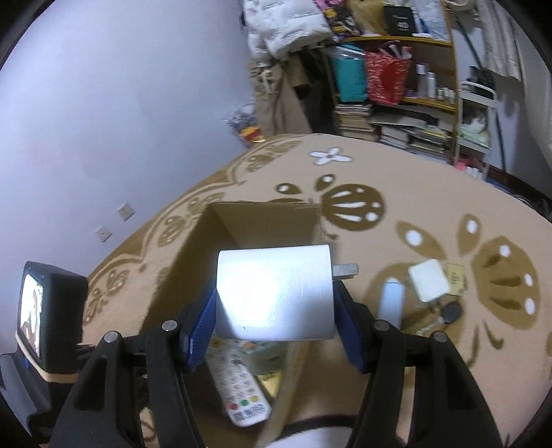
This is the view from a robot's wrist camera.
### how far is pixel (363, 244) from pixel (236, 196) in real life
Answer in centimetres.
28.0

### how far is pixel (161, 166) from pixel (258, 104) in real life
Answer in centimetres.
67.4

### how far is pixel (283, 48) from pixel (252, 362) in real life
Answer in centimetres.
97.8

### How far does the camera sit from pixel (236, 196) in centimetres?
44.7

### From the camera, how far is pixel (283, 48) in centimetres?
63.4

### Looking at this photo, what's the depth of pixel (363, 244) in centimetres?
28.3

### Give the depth of pixel (212, 315) relative to the camera. Answer in centimetres.
9.3

### What distance is pixel (252, 362) from the camera at in centimetres?
15.9

